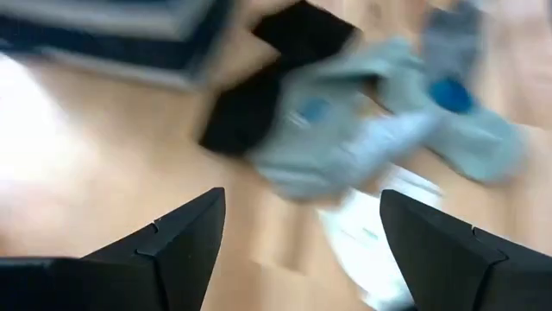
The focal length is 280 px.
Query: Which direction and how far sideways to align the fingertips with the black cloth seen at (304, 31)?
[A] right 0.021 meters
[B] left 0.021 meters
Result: [A]
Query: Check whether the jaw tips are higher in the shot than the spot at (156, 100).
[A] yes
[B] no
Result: [B]
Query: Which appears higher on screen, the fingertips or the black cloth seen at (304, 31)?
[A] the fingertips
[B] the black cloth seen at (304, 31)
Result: [B]
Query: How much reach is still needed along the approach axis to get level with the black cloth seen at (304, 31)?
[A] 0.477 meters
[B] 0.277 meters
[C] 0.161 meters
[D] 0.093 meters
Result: [B]
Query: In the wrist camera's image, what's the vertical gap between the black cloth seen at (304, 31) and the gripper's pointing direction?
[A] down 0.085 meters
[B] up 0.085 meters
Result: [B]
